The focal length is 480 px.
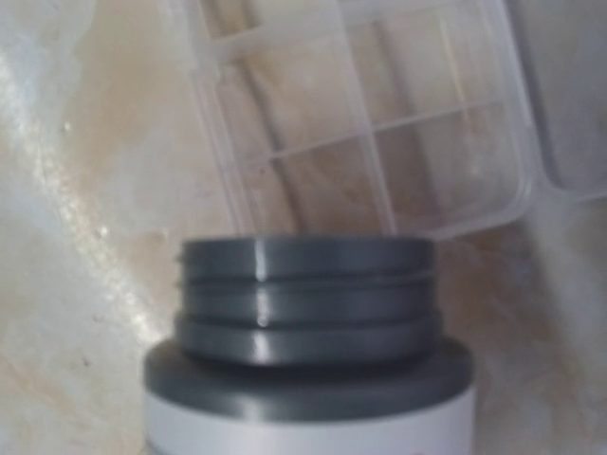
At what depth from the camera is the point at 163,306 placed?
0.122 meters

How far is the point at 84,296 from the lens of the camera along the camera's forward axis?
12.2 cm

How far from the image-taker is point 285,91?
0.112 meters

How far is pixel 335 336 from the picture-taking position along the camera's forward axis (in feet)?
0.209

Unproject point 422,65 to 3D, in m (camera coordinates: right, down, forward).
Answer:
(0.030, -0.039, 0.111)

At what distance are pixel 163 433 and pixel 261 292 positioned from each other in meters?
0.024

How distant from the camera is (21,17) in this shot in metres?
0.108

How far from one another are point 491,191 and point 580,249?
3.1 cm

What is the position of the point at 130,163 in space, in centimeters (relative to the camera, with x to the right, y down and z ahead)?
(-4.2, -1.6, 11.5)

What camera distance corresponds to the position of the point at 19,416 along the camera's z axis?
0.129 meters

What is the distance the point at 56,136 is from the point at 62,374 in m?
0.066

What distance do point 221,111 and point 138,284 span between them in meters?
0.049

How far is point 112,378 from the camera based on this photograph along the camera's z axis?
0.126 meters

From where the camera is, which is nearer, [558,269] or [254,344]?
[254,344]

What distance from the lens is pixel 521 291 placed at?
121 millimetres

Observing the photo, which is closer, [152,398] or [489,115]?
[152,398]

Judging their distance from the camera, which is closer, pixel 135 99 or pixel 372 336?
pixel 372 336

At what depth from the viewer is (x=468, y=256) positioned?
4.70 inches

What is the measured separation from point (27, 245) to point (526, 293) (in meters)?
0.134

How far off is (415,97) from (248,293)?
71 millimetres

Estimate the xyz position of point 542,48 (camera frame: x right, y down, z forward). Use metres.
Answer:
(0.061, -0.045, 0.110)
